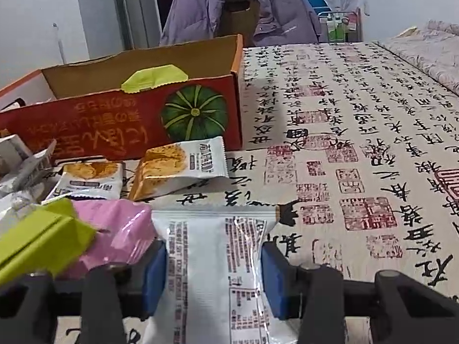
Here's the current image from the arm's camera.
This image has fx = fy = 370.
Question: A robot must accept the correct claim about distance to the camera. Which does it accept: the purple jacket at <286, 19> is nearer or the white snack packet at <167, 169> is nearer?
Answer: the white snack packet is nearer

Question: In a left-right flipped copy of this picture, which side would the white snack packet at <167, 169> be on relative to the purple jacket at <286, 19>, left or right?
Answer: right

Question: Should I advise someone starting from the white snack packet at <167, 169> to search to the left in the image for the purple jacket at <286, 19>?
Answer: no

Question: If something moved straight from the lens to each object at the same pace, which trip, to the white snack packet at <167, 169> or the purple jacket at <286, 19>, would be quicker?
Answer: the white snack packet

